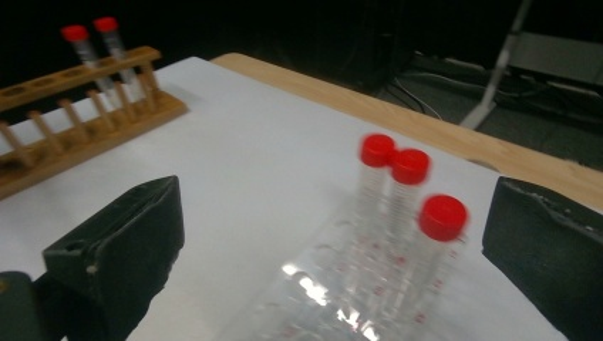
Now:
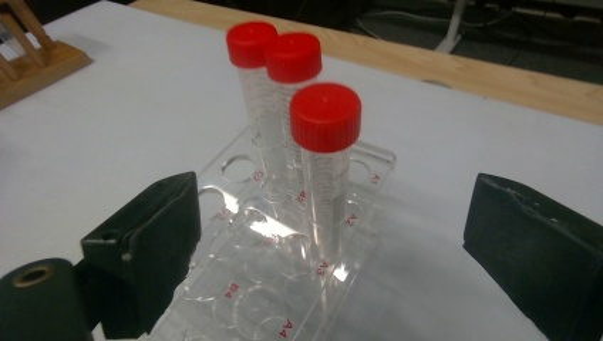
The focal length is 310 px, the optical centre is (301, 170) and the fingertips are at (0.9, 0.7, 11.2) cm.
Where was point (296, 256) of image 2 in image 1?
[382, 302]
